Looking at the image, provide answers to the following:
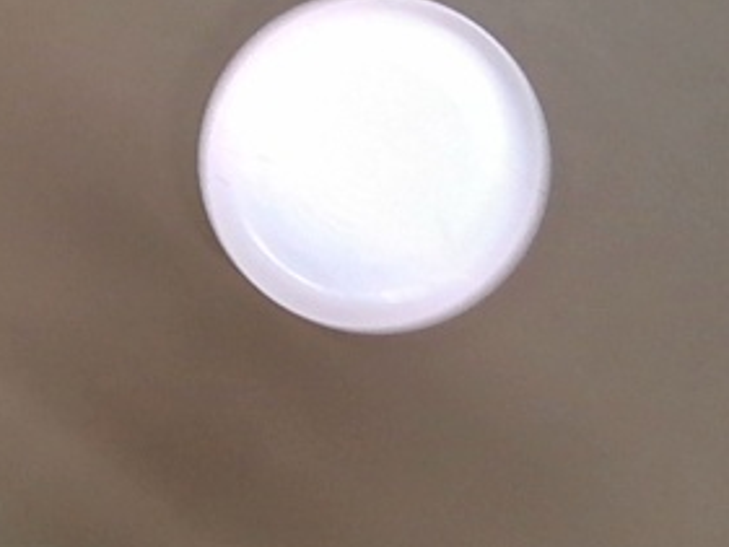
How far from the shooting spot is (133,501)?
2.015ft

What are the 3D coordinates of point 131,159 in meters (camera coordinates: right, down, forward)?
(-0.136, -0.066, 0.570)

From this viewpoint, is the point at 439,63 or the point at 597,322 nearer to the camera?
the point at 439,63

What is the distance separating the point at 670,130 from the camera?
22.52 inches

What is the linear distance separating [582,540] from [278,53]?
33.5cm

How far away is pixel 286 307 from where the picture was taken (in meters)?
0.572

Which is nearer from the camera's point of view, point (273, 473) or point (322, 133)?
point (322, 133)

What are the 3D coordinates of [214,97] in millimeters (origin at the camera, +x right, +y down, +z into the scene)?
(-86, -100, 562)

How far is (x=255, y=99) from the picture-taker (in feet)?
1.835

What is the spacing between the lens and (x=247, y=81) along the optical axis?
55.5 centimetres

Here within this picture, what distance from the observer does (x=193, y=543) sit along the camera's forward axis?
62.0cm

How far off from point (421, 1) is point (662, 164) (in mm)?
160

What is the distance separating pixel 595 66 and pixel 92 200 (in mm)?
291

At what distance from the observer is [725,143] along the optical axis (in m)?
0.574

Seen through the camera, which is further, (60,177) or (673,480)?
(673,480)

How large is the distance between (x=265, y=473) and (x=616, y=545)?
209mm

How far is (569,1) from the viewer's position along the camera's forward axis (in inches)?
21.90
